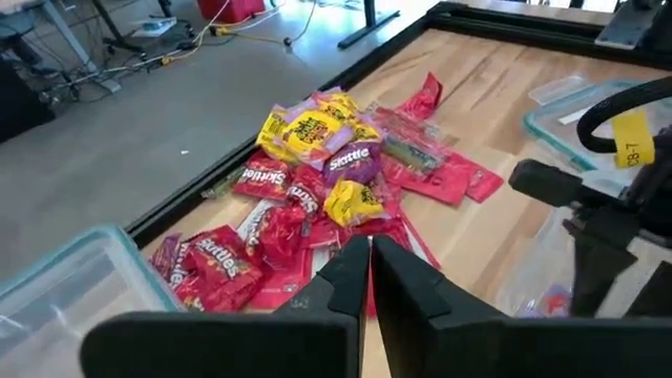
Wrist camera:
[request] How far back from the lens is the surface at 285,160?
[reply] 42.4 centimetres
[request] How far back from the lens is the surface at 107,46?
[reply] 301.4 centimetres
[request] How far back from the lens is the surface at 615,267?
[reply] 19.8 centimetres
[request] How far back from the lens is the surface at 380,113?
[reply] 48.2 centimetres
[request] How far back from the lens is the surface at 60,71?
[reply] 267.1 centimetres
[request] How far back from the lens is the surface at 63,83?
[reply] 259.0 centimetres
